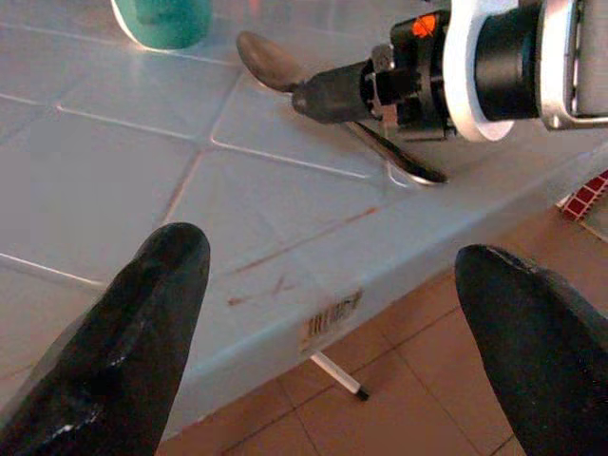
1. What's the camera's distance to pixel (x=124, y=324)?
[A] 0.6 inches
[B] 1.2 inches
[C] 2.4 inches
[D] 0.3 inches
[C]
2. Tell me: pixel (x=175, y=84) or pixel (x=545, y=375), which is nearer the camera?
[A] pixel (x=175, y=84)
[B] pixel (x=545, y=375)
[B]
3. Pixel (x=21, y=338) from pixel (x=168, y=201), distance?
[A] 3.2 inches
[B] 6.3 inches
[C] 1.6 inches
[A]
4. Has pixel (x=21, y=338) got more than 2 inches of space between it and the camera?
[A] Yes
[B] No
[A]
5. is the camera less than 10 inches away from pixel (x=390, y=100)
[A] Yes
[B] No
[A]
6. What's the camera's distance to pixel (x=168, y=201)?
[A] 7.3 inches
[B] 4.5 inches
[A]
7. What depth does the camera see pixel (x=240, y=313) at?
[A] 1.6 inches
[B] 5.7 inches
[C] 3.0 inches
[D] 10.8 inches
[B]
